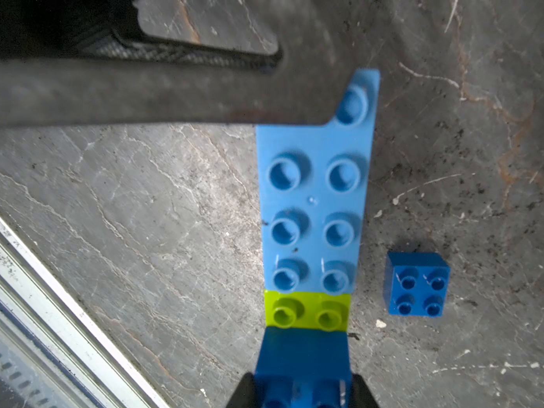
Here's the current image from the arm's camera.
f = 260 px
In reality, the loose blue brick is 3.4 cm wide.
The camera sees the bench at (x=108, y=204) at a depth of 17.5 cm.
